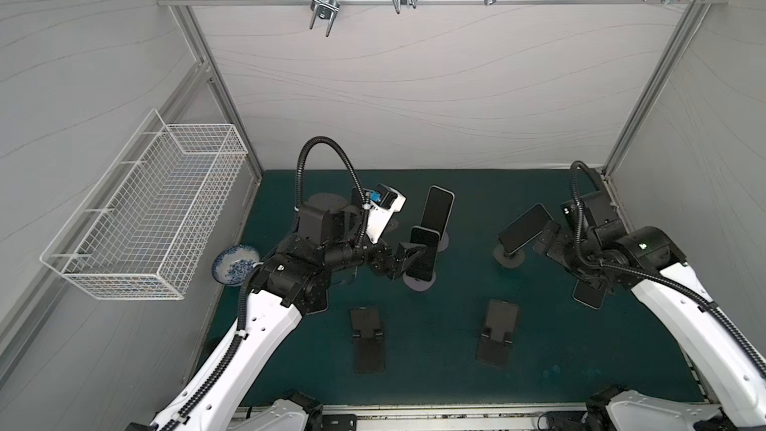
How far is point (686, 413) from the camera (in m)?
0.517
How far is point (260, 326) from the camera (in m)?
0.455
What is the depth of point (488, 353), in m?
0.860
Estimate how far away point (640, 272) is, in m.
0.462
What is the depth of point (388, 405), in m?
0.795
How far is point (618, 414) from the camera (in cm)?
62.9
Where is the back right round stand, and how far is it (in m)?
(513, 260), 1.031 m
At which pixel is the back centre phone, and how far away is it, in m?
(439, 203), 0.972 m
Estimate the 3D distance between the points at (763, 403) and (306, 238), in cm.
57.0
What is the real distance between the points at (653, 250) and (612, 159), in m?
0.833
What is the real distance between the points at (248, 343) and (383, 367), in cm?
46.5
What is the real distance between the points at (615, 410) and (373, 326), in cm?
48.8
